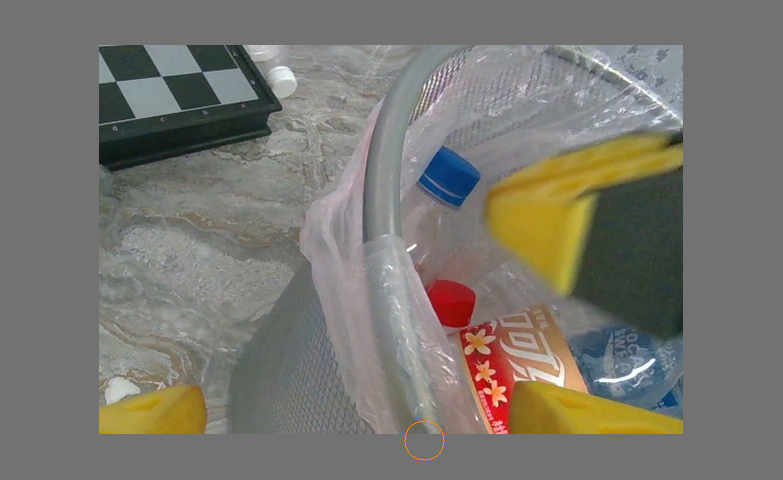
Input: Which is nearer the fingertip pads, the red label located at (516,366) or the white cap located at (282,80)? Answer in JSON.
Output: {"answer": "red label"}
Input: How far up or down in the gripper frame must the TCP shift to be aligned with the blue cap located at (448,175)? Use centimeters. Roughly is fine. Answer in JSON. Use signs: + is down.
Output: {"down_cm": -2}
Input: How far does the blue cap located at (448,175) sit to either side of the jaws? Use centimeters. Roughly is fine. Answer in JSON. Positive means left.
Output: {"left_cm": -5}
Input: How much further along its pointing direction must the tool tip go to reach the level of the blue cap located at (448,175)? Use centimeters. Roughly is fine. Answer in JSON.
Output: {"answer_cm": 13}
